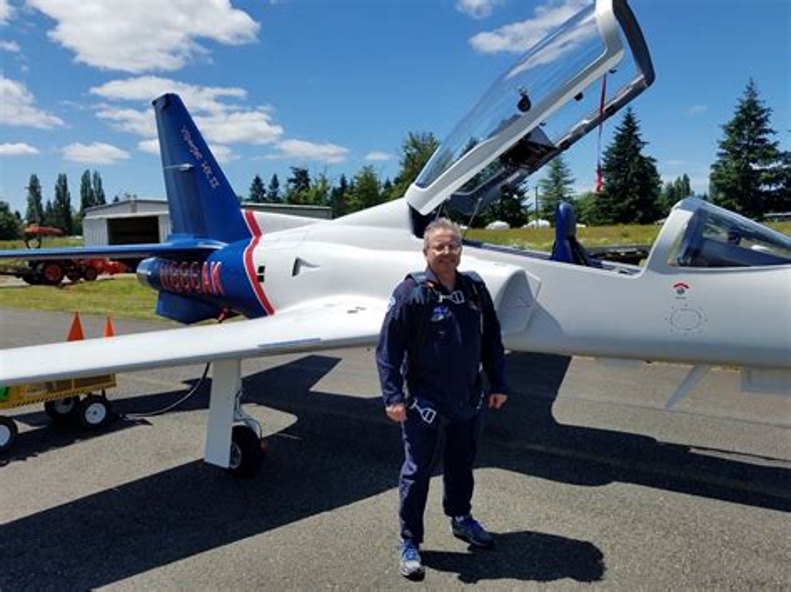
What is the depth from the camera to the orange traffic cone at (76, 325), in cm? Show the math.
Edge pixels: (75, 312), (75, 341)
Real size across the line of sight ≈ 27.5 cm
Size in the image = 341 - 312 = 29 px
Focal length ≈ 590 px
Distance = focal length · real size / size in the image = 590 · 27.5 / 29 = 559.5 cm
